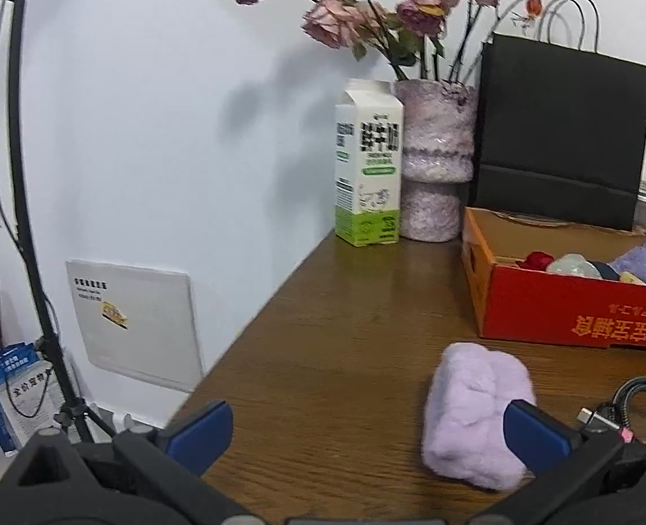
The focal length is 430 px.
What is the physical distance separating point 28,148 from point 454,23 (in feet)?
3.62

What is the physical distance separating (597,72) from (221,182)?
2.303 feet

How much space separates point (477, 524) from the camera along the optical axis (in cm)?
5.5

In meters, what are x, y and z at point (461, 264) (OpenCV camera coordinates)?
(0.183, 0.001, 0.545)

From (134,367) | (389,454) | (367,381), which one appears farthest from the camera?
(134,367)

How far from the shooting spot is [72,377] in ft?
3.90

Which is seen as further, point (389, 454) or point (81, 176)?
point (81, 176)

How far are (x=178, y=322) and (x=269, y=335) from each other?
0.67 meters

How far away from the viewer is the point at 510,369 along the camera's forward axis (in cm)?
23.1

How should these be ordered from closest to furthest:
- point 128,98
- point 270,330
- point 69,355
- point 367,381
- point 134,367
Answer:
point 367,381
point 270,330
point 128,98
point 134,367
point 69,355

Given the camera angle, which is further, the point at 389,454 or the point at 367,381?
the point at 367,381

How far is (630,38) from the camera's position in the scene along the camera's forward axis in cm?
51.9

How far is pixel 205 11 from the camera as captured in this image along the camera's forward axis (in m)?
0.72

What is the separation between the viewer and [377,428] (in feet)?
0.85

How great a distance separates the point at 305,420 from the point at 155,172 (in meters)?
0.76

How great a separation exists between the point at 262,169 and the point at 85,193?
19.94 inches

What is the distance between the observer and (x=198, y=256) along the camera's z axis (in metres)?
0.91

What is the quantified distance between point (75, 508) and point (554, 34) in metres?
0.80

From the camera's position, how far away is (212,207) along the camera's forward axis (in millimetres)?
855

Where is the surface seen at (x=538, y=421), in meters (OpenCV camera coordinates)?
(0.061, 0.045, 0.104)

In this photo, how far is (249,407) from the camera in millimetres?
282

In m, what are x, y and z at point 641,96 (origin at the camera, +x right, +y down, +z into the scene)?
(0.451, -0.258, 0.457)

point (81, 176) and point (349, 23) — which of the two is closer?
point (349, 23)
